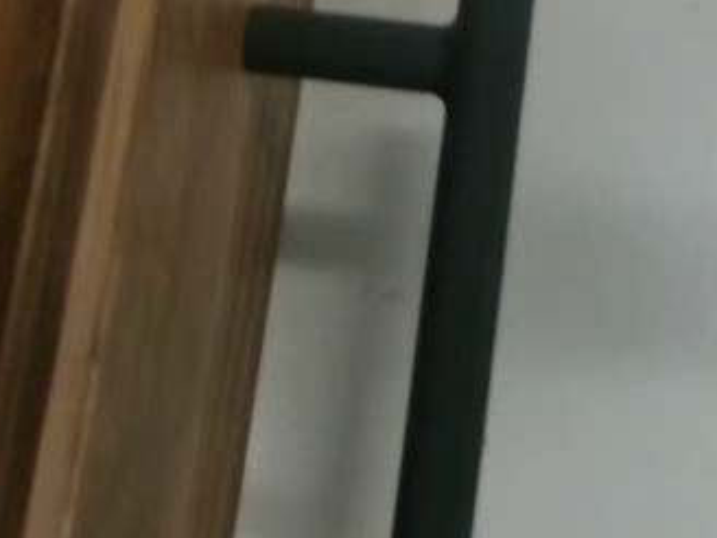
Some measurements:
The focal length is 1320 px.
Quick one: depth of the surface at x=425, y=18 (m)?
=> 0.344 m or so.
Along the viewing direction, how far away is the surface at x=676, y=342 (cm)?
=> 31.4 cm from the camera.
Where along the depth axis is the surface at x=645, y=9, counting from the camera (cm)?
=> It's 33.5 cm away.
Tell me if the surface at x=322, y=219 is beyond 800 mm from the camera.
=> no
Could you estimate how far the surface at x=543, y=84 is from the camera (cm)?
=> Its depth is about 33.6 cm.
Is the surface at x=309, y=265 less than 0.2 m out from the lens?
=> no
